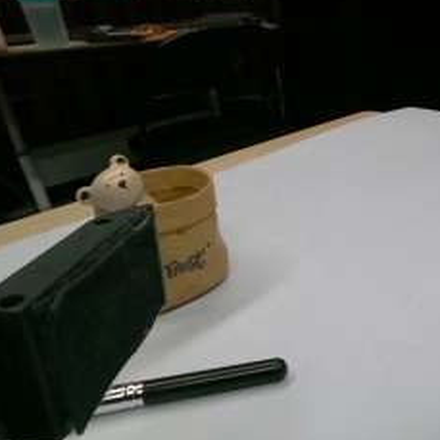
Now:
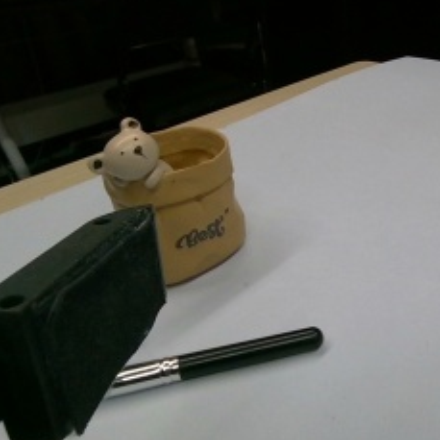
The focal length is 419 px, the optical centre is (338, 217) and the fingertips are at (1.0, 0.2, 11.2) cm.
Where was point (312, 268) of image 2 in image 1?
[289, 301]
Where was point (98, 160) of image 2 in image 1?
[86, 192]
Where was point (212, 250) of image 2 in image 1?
[192, 282]
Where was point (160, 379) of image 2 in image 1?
[124, 403]
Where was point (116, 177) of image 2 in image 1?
[101, 208]
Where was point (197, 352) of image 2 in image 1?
[161, 378]
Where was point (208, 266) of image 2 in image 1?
[188, 297]
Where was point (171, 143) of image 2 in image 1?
[163, 180]
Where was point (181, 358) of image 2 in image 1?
[146, 383]
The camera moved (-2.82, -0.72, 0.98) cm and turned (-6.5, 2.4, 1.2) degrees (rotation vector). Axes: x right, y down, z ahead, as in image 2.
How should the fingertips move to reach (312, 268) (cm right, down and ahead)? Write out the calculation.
In image 1: (289, 301)
Lens distortion: small
Corrected for the turn = (289, 301) rotated by (6.5, -2.4, -1.2) degrees = (273, 254)
Shift in x = 273 - 312 = -39 px
Pixels from centre = 273 - 338 = -65 px
Depth = (focal length * move right - pixels from centre * move ahead) / shift = (419 * (-2.82) - (-65) * 0.98) / (-39) = (-1181.58 - (-63.7)) / (-39) = -1117.88 / (-39) = 28.7 cm
Right of the camera = (x - centre x) * depth / focal length = (312 - 338) * 28.7 / 419 = -1.8 cm
Down from the camera = (y - centre y) * depth / focal length = (268 - 217) * 28.7 / 419 = 3.5 cm
Offset = (right, down, depth) - fingertips = (-1.8, 3.5, 28.7) - (1.0, 0.2, 11.2) = (-2.8, 3.3, 17.5) cm
If I closed now, would that point be between the fingertips? no
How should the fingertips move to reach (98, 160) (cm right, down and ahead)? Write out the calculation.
In image 1: (86, 192)
Lens distortion: small
Corrected for the turn = (86, 192) rotated by (6.5, -2.4, -1.2) degrees = (57, 148)
Shift in x = 57 - 98 = -41 px
Pixels from centre = 57 - 338 = -281 px
Depth = (focal length * move right - pixels from centre * move ahead) / shift = (419 * (-2.82) - (-281) * 0.98) / (-41) = (-1181.58 - (-275.38)) / (-41) = -906.2 / (-41) = 22.1 cm
Right of the camera = (x - centre x) * depth / focal length = (98 - 338) * 22.1 / 419 = -12.7 cm
Down from the camera = (y - centre y) * depth / focal length = (160 - 217) * 22.1 / 419 = -3.0 cm
Offset = (right, down, depth) - fingertips = (-12.7, -3.0, 22.1) - (1.0, 0.2, 11.2) = (-13.7, -3.2, 10.9) cm
If I closed now, would that point be between the fingertips? no
